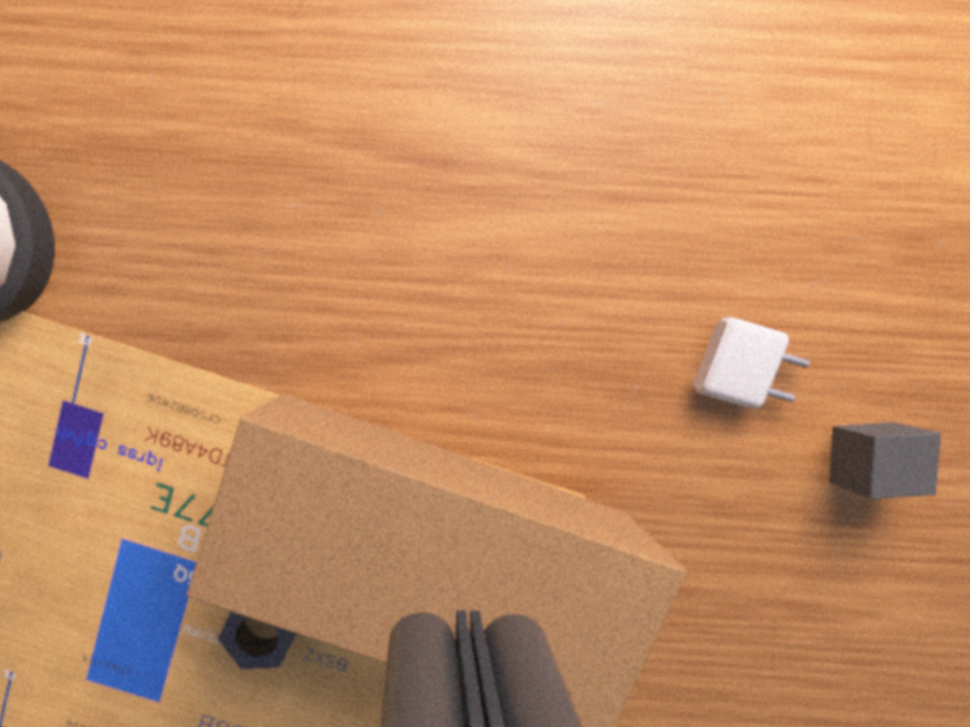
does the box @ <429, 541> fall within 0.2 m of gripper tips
Yes

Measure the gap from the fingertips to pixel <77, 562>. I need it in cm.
Something like 31.0 cm.

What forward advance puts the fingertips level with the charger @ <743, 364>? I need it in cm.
20.0 cm.

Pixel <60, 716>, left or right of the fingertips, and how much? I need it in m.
From here, 0.230 m left.

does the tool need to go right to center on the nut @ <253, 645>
No

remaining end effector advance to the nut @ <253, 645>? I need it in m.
0.207 m or so.

